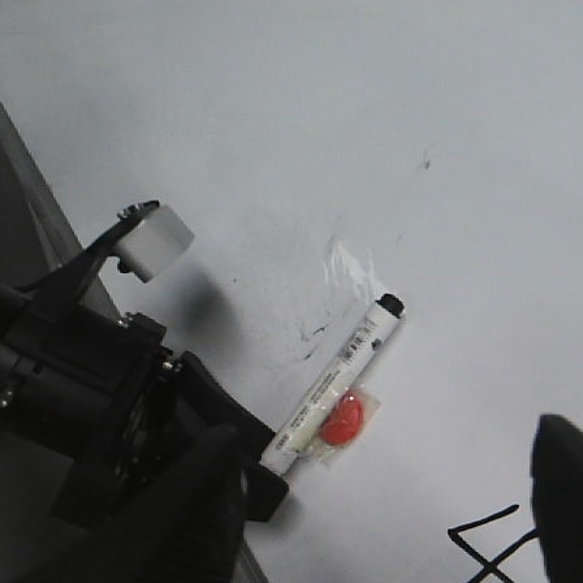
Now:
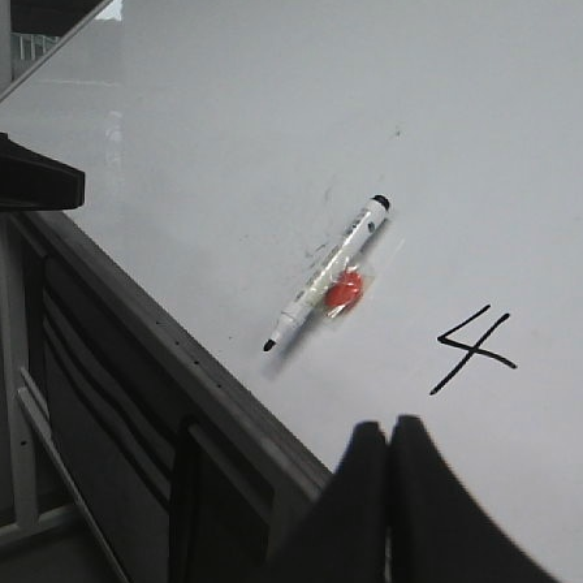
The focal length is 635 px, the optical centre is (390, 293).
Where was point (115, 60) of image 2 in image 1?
out of view
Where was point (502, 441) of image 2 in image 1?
out of view
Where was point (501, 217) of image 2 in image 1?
[550, 366]
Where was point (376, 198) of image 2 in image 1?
[385, 300]
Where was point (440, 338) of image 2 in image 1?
[451, 533]
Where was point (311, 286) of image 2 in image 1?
[303, 420]
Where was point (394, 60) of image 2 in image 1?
[433, 22]
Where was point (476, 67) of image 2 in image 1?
[548, 69]
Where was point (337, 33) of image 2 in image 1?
out of view
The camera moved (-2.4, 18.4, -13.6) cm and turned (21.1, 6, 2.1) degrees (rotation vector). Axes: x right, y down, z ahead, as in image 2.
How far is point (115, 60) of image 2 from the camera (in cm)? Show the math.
In image 1: out of view, so can't triangulate
Depth by eye: about 78.1 cm
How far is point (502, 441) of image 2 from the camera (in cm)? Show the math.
In image 1: out of view, so can't triangulate
Depth by eye: about 32.7 cm
